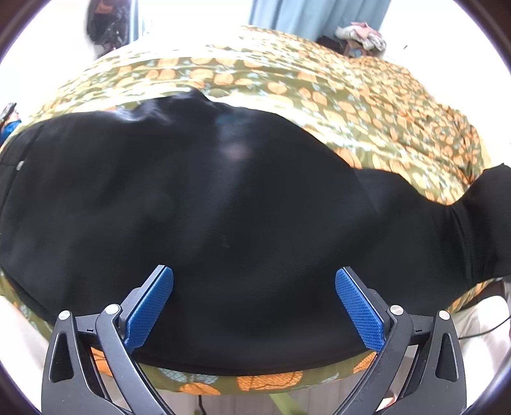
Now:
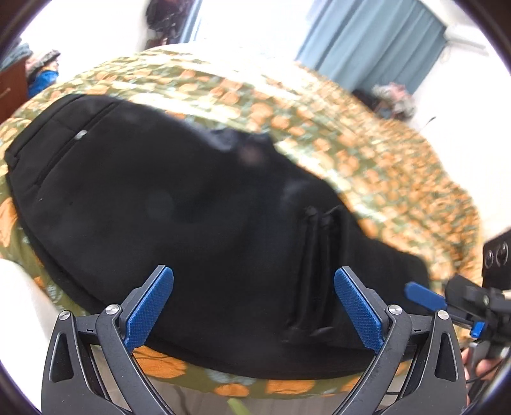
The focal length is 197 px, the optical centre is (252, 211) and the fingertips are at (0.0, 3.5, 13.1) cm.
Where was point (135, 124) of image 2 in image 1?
[57, 135]
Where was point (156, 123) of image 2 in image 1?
[73, 125]
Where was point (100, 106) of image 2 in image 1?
[32, 133]
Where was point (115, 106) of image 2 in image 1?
[43, 127]
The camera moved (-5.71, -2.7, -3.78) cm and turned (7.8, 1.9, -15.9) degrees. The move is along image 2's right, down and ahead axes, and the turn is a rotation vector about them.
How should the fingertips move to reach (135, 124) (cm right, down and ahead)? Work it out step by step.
Match in image 1: (57, 135)
Lens distortion: too large to triangulate
Depth: about 15.6 cm
Right of the camera: about -11.6 cm
Down from the camera: about -8.7 cm
From the fingertips = (right, down, depth) - fingertips = (-11.6, -8.7, 15.6) - (0.0, 3.5, 13.1) = (-11.6, -12.2, 2.5) cm
Would closing now pinch that exact spot? no
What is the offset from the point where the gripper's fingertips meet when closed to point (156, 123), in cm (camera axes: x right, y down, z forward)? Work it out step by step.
Match in image 1: (73, 125)
Lens distortion: too large to triangulate
Depth: about 16.6 cm
Right of the camera: about -9.6 cm
Down from the camera: about -8.8 cm
From the fingertips = (right, down, depth) - fingertips = (-9.6, -8.8, 16.6) - (0.0, 3.5, 13.1) = (-9.6, -12.3, 3.5) cm
Would closing now pinch that exact spot? no
